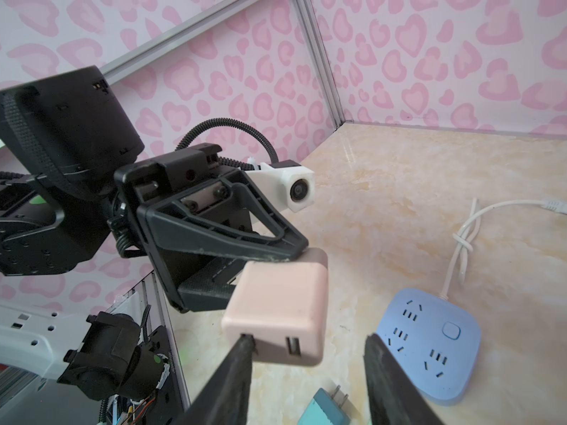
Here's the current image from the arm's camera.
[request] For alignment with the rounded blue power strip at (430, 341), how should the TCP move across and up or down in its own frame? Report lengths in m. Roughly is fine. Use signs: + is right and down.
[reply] [0.14, 0.15]
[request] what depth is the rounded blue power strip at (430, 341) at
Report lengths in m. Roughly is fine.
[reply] 0.27
